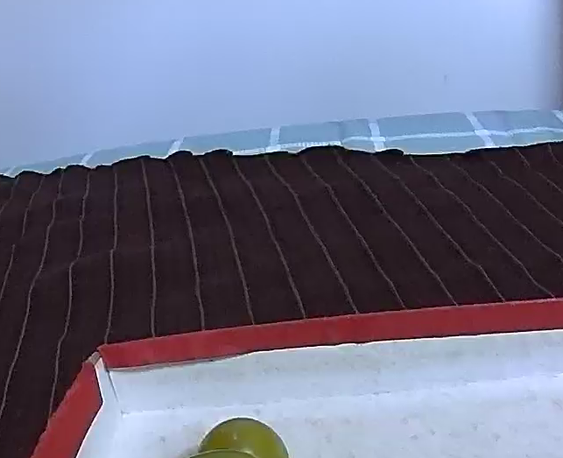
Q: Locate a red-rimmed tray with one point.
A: x=446, y=318
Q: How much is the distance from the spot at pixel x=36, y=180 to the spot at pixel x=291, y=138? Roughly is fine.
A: 0.23m
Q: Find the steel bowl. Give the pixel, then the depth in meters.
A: not in frame
